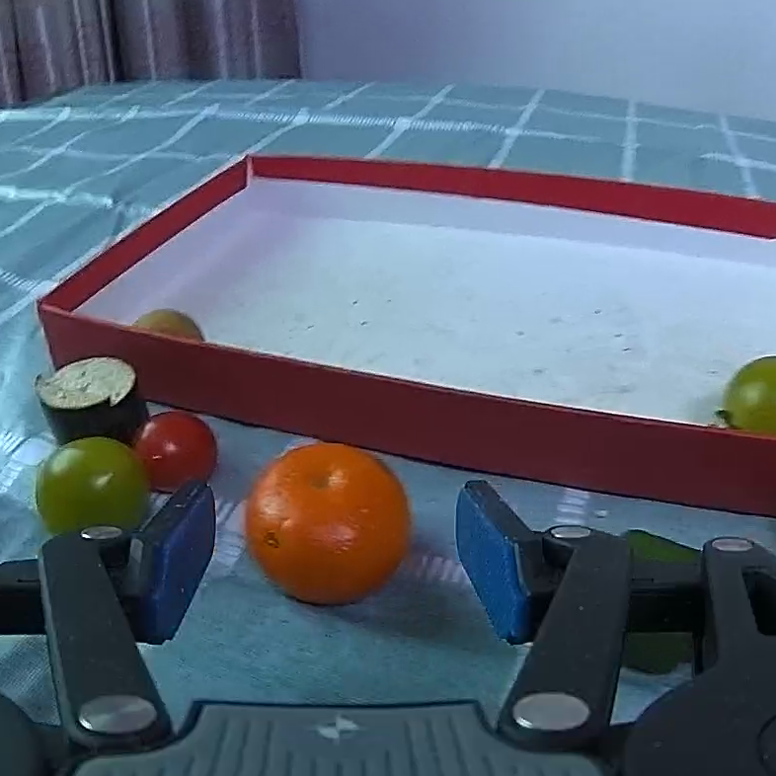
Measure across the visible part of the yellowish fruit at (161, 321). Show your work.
Actual size ~ 2.4 cm
Opposite edges: (139, 317), (200, 329)
Size in pixels = sqrt((200 - 139)**2 + (329 - 317)**2) = 62 px
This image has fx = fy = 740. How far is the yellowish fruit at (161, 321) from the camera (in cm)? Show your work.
Distance from the camera = focal length * actual size / size in pixels = 740 * 2.4 / 62 = 28.6 cm
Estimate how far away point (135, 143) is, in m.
0.583
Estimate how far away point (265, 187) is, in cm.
41.5
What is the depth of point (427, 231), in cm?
38.2
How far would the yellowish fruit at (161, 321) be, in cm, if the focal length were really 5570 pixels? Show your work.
Distance from the camera = focal length * actual size / size in pixels = 5570 * 2.4 / 62 = 215.6 cm
